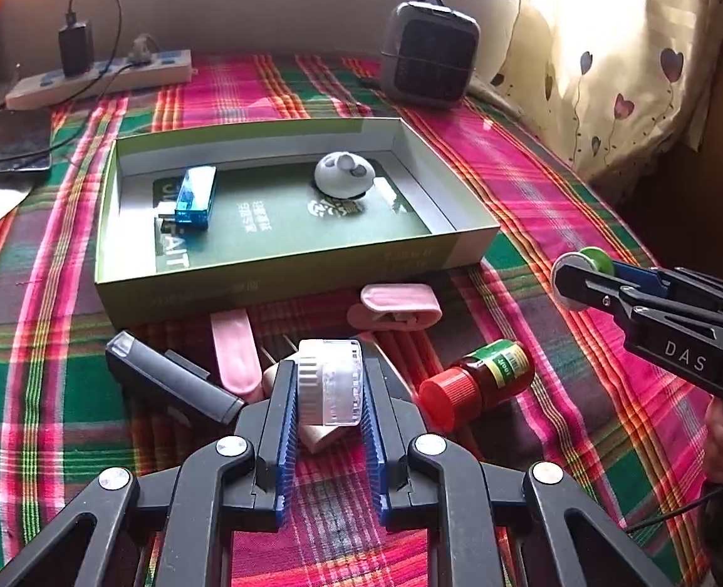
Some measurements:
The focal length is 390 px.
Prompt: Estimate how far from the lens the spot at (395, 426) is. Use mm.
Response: About 87 mm from the camera.

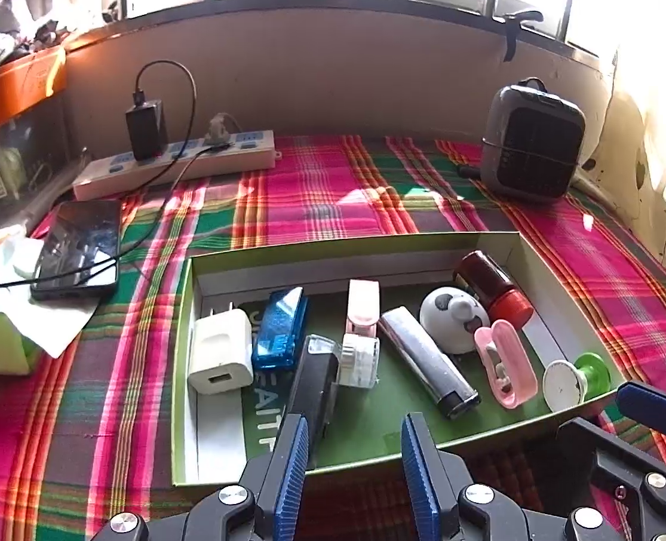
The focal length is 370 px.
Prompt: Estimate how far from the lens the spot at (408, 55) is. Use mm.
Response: About 474 mm from the camera.

